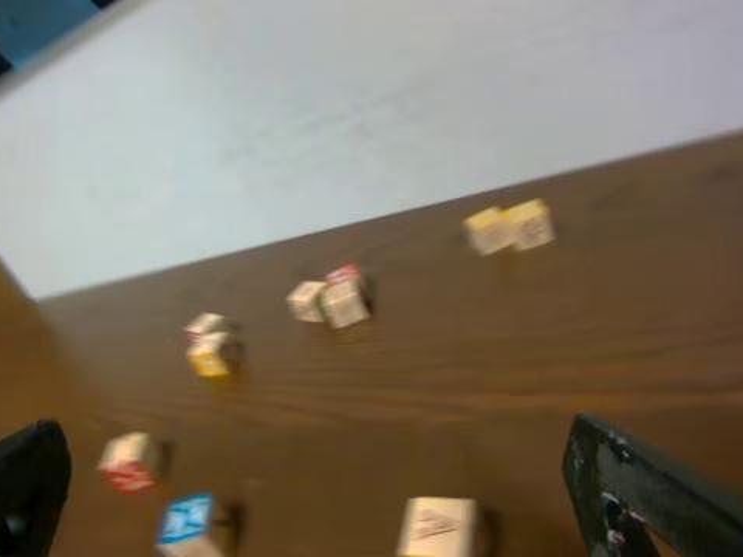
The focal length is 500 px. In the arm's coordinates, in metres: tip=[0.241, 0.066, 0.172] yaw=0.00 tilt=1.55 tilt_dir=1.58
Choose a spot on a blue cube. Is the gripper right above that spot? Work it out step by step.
Blue cube: at (189, 523)
Spot straight below the gripper: below the image
Offset right in the image ≈ -0.146 m
Offset up in the image ≈ 0.135 m
Image right, in the arm's axes = (cos(yaw), sin(yaw)) = (cos(0.00), sin(0.00)) = (1.000, 0.000)
Image up, in the arm's axes = (-sin(yaw), cos(yaw)) = (0.000, 1.000)
Move = offset right × image right + offset up × image up = -0.146 × (1.000, 0.000) + 0.135 × (0.000, 1.000) = (-0.146, 0.135) m
Target = tip + move = (0.241, 0.066) + (-0.146, 0.135) = (0.095, 0.201) m
Length of the move = √((-0.146)² + 0.135²) = 0.199 m
Lined up (within 0.02 m)? 0.199 ≥ 0.02, so no
